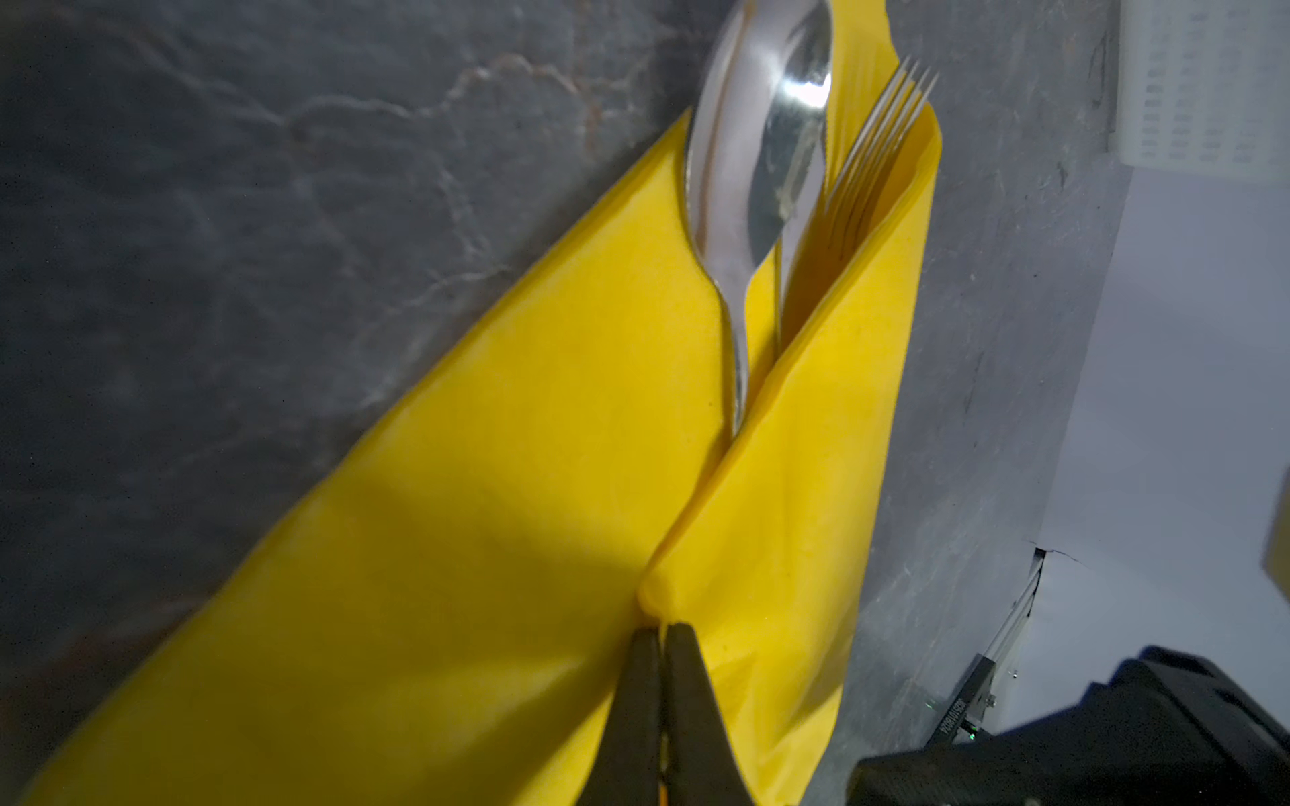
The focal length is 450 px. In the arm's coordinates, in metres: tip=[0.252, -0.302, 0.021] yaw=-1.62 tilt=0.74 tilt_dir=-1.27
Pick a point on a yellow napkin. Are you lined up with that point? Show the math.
Yellow napkin: pixel (544, 510)
Going straight down, the gripper lands at: (628, 640)
Gap right in the image: about -0.020 m
Gap up in the image: about 0.037 m
Image right, in the arm's axes = (cos(yaw), sin(yaw)) = (cos(-1.62), sin(-1.62)) = (-0.049, -0.999)
Image up, in the arm's axes = (-sin(yaw), cos(yaw)) = (0.999, -0.049)
Move = gap right * image right + gap up * image up = -0.020 * (-0.049, -0.999) + 0.037 * (0.999, -0.049) = (0.038, 0.018) m
New position = tip + move = (0.252, -0.302) + (0.038, 0.018) = (0.290, -0.284) m
Length of the move = sqrt(0.038^2 + 0.018^2) = 0.042 m
Lined up (within 0.02 m)? 0.042 >= 0.02, so no
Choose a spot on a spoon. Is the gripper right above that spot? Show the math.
Spoon: pixel (763, 99)
Going straight down, the gripper lands at: (628, 640)
Gap right in the image: about 0.016 m
Gap up in the image: about 0.098 m
Image right, in the arm's axes = (cos(yaw), sin(yaw)) = (cos(-1.62), sin(-1.62)) = (-0.049, -0.999)
Image up, in the arm's axes = (-sin(yaw), cos(yaw)) = (0.999, -0.049)
Move = gap right * image right + gap up * image up = 0.016 * (-0.049, -0.999) + 0.098 * (0.999, -0.049) = (0.097, -0.021) m
New position = tip + move = (0.252, -0.302) + (0.097, -0.021) = (0.349, -0.323) m
Length of the move = sqrt(0.097^2 + (-0.021)^2) = 0.099 m
Lined up (within 0.02 m)? 0.099 >= 0.02, so no
